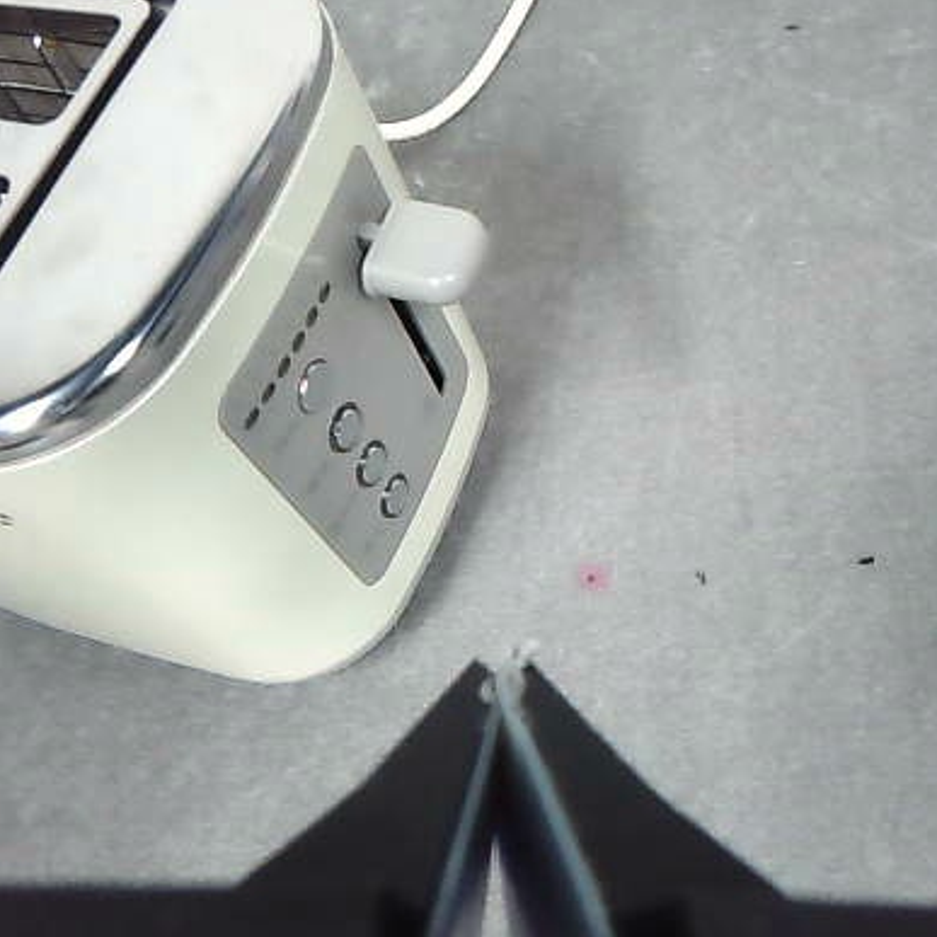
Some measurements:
If the toaster at (100, 330) and the button at (374, 456) traded places, would the toaster at (100, 330) end up to the left or right of the button at (374, 456)? Right.
If this image were shown on a transparent display and viewed from its front, is the toaster at (100, 330) to the right or left of the button at (374, 456)? Left.
